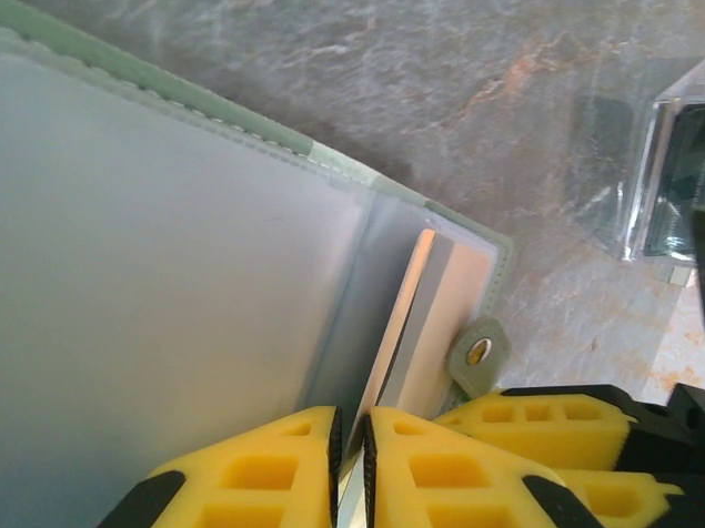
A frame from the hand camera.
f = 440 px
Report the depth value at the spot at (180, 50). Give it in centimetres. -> 6.3 cm
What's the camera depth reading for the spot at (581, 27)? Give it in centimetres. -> 14.8 cm
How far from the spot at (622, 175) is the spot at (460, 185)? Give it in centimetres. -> 15.7 cm
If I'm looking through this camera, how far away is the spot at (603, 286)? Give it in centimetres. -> 27.4 cm
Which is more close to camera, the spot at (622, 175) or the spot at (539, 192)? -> the spot at (539, 192)
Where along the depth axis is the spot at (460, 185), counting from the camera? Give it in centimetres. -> 12.5 cm
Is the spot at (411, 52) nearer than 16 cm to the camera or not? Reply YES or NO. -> YES
